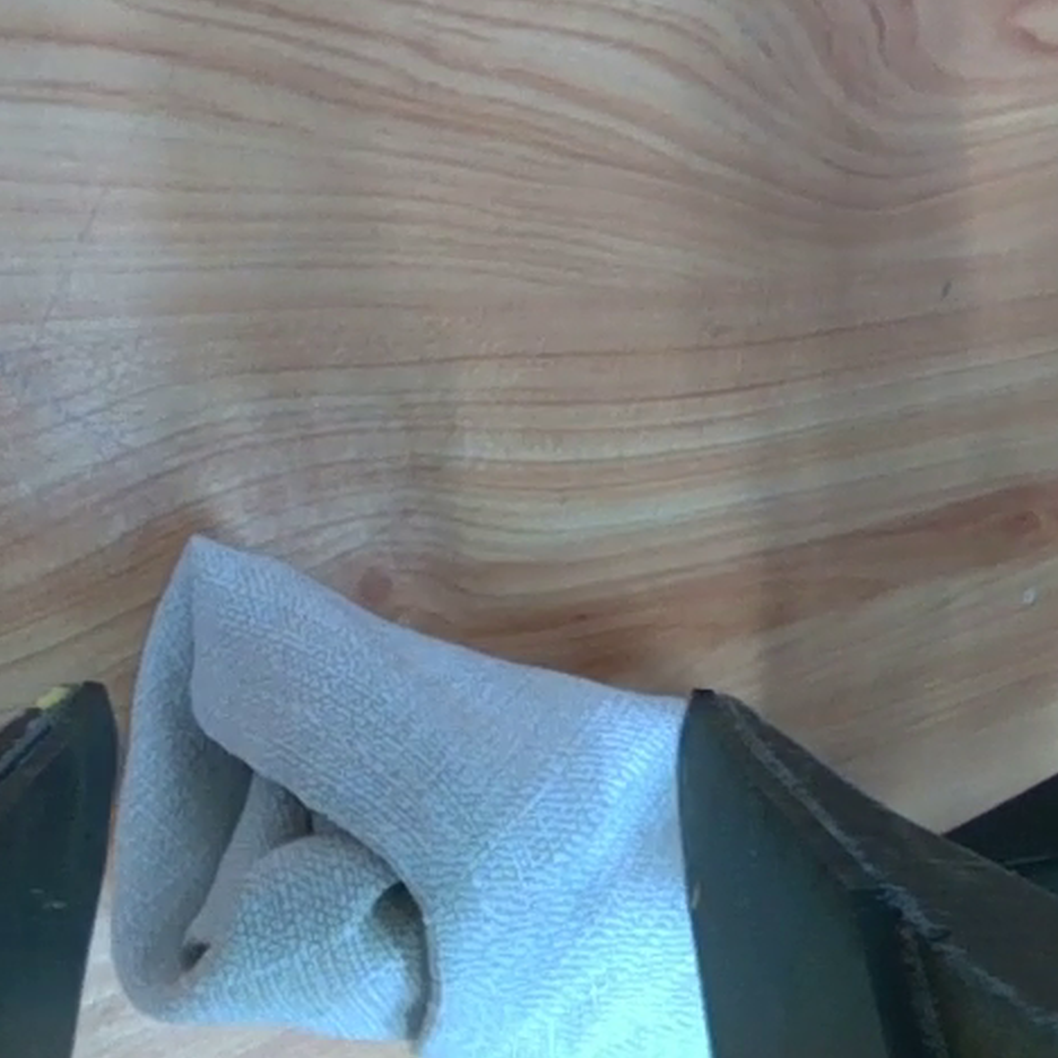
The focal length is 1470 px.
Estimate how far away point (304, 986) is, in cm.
16.3
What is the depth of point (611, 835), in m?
0.17
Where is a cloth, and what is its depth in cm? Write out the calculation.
Location: (396, 876)
Opposite edges: (396, 1039), (466, 650)
Span in the image = sqrt((466 - 396)^2 + (1039 - 650)^2) = 395 px
Physical span ≈ 4.6 cm
Distance = focal length * physical span / span in the image = 1470 * 4.6 / 395 = 17.1 cm
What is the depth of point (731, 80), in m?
0.23
